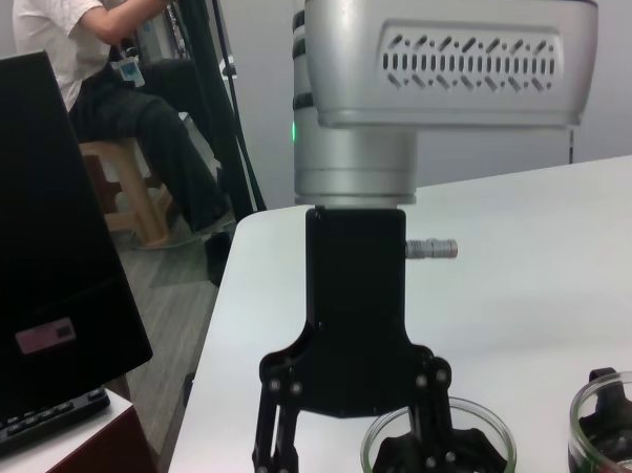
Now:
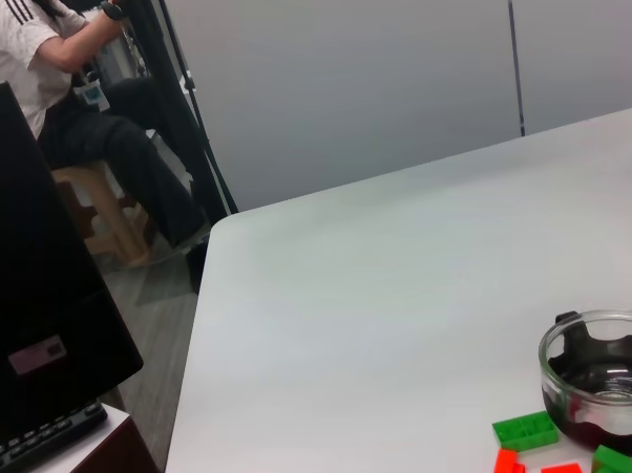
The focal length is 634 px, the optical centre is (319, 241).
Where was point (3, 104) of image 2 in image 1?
[38, 71]
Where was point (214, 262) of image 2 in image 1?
[237, 260]
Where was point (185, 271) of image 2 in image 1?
[203, 257]
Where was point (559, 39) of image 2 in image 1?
[621, 65]
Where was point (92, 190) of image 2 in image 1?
[120, 166]
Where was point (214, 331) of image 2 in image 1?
[230, 335]
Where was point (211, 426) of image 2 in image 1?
[217, 439]
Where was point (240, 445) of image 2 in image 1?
[247, 464]
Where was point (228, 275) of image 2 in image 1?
[250, 276]
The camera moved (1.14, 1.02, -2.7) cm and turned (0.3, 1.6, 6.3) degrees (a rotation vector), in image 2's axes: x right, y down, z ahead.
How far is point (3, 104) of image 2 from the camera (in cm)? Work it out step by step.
In image 1: (38, 71)
Lens distortion: small
Corrected for the turn = (38, 71) rotated by (-0.3, -1.6, -6.3) degrees = (0, 106)
Shift in x = 0 - 3 = -3 px, too small to triangulate
Depth ≈ 51.9 cm
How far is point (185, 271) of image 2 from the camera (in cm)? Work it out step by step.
In image 1: (203, 257)
Lens distortion: small
Corrected for the turn = (203, 257) rotated by (-0.3, -1.6, -6.3) degrees = (187, 274)
Shift in y = 274 - 271 = 3 px, too small to triangulate
Depth ≈ 207.3 cm
